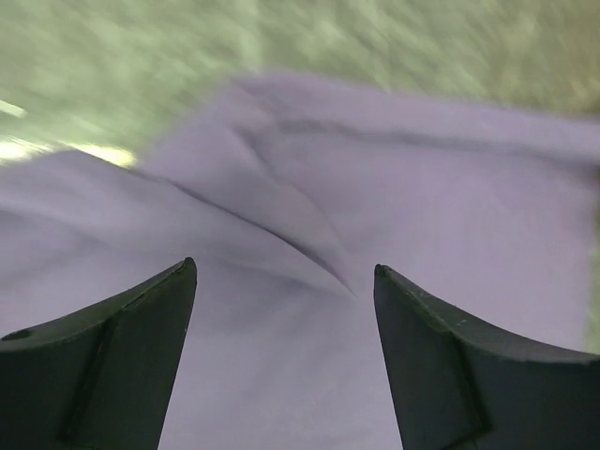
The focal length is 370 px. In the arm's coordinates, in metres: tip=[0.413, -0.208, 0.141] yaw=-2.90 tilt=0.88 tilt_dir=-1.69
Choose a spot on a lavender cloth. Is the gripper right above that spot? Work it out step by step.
Lavender cloth: at (303, 182)
Where the gripper would land: (224, 239)
Error right in the image ~ 0.060 m
Error up in the image ~ 0.042 m
Image right, in the arm's axes = (cos(yaw), sin(yaw)) = (cos(-2.90), sin(-2.90)) = (-0.971, -0.239)
Image up, in the arm's axes = (-sin(yaw), cos(yaw)) = (0.239, -0.971)
Move = error right * image right + error up * image up = 0.060 * (-0.971, -0.239) + 0.042 * (0.239, -0.971) = (-0.048, -0.055) m
New position = tip + move = (0.413, -0.208) + (-0.048, -0.055) = (0.365, -0.263) m
Length of the move = sqrt((-0.048)**2 + (-0.055)**2) = 0.073 m
Lined up (within 0.02 m)? 0.073 >= 0.02, so no
